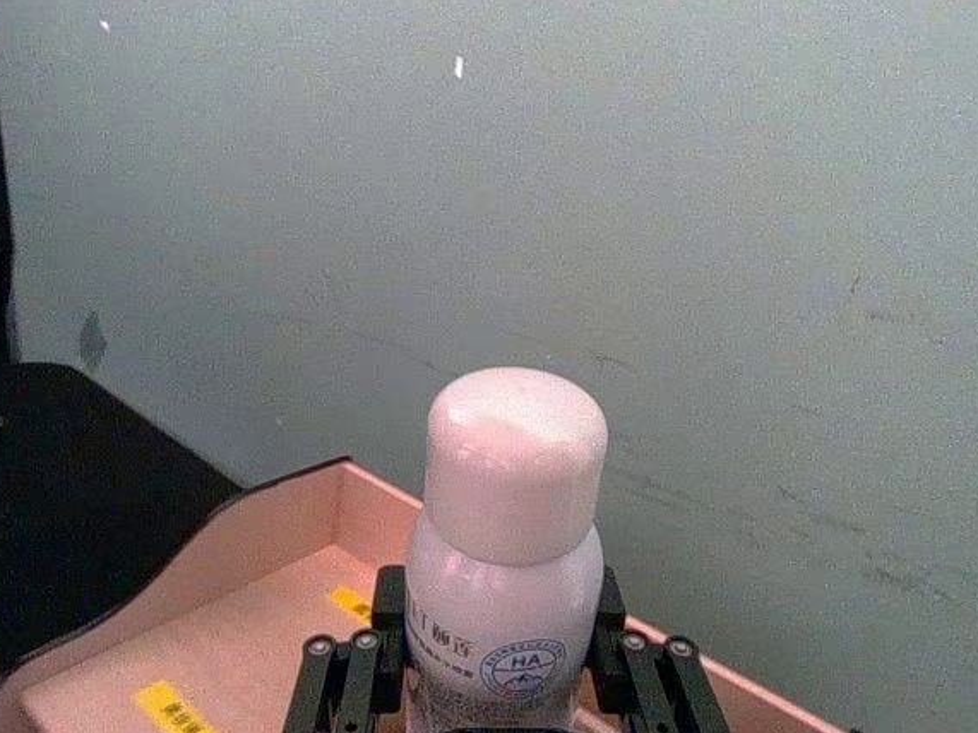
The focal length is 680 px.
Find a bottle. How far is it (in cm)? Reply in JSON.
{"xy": [504, 562], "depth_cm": 12.1}
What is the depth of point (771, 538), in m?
0.330
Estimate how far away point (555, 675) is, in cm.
13.3
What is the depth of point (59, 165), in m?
0.745
